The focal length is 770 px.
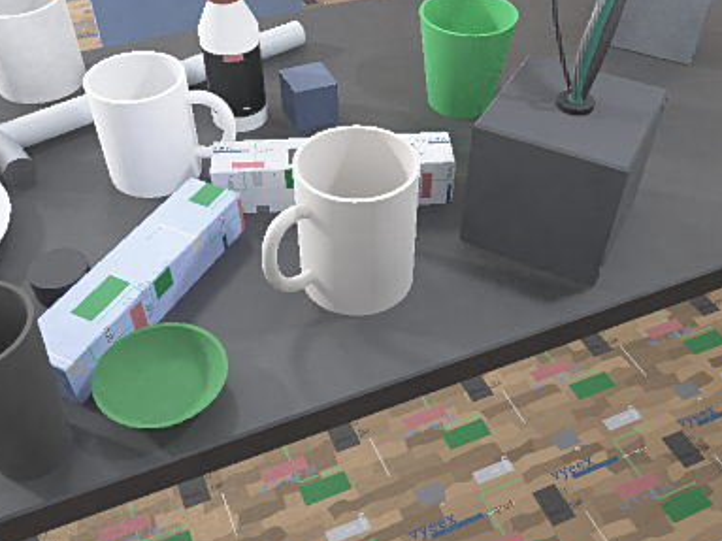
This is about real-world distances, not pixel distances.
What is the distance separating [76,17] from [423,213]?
2.00 m

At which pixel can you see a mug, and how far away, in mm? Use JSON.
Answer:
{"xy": [345, 232], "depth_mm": 496}

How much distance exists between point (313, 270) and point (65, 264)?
0.595 feet

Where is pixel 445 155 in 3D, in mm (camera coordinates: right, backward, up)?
(68, -615, 92)

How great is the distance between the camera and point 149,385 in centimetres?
50.2

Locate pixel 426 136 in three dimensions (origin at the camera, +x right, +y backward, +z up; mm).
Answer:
(54, -634, 110)

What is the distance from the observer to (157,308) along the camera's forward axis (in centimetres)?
53.9

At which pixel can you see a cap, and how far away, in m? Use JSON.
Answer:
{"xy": [55, 274], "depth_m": 0.551}

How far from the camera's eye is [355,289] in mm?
531

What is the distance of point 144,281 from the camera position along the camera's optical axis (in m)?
0.52

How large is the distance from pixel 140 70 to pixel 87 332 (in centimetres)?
25.8

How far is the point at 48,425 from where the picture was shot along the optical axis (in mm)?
436

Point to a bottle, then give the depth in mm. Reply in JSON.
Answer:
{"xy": [232, 53], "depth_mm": 660}

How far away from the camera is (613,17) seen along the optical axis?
0.51 meters

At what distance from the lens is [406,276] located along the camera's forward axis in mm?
549

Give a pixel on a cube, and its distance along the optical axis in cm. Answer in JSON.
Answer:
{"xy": [310, 95], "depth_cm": 69.5}

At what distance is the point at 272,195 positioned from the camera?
620 mm
